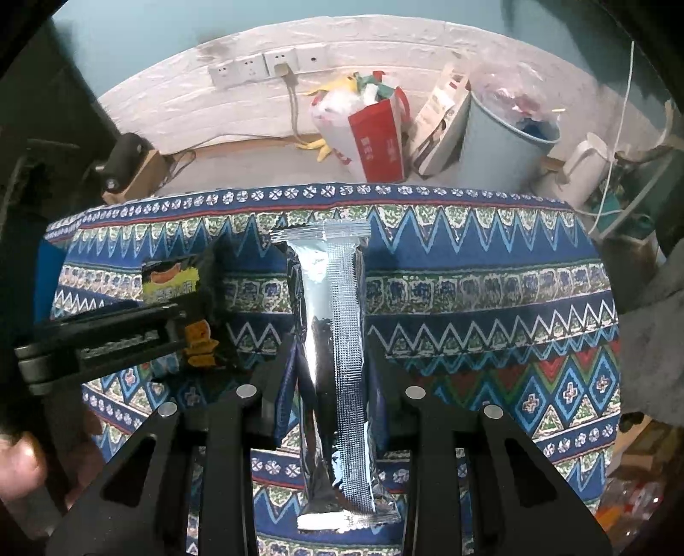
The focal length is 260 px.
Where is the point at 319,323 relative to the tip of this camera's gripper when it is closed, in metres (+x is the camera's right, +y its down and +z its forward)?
(-0.006, -0.017, -0.022)

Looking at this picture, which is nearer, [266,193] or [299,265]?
[299,265]

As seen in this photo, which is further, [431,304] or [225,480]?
[431,304]

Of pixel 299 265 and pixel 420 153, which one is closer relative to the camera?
pixel 299 265

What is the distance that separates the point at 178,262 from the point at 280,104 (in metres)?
0.682

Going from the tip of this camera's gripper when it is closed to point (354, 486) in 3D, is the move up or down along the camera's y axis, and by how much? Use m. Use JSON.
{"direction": "down", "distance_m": 0.049}

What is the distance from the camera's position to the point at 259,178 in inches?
29.01

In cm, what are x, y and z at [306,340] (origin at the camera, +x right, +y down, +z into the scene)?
(-1.0, 2.6, 10.6)

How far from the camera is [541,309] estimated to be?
15.0cm

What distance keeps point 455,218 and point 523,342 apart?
0.343 ft

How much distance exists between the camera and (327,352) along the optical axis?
0.339 feet

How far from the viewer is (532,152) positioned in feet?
1.279

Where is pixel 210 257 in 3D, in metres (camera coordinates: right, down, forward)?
(-0.090, -0.014, 0.181)

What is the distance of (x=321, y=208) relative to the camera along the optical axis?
0.193 m

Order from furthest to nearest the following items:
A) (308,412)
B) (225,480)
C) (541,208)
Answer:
(541,208) → (308,412) → (225,480)

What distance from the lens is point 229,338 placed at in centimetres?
18.0

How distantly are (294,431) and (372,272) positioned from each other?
123mm

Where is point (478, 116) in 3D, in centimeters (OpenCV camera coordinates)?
(31.9, -34.6, 42.7)

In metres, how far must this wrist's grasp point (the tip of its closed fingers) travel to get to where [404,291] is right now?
0.073

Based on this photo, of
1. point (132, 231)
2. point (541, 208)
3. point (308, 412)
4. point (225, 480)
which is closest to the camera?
point (225, 480)

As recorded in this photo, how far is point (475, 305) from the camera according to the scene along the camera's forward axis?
16.6 centimetres

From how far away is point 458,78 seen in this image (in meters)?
0.431

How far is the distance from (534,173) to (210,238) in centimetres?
69.9

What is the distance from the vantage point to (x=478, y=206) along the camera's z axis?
0.174 m

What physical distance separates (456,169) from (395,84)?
30.2 cm

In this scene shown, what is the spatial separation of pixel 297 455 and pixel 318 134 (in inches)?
32.23

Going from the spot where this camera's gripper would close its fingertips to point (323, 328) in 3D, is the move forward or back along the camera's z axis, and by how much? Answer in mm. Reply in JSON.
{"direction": "back", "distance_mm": 23}
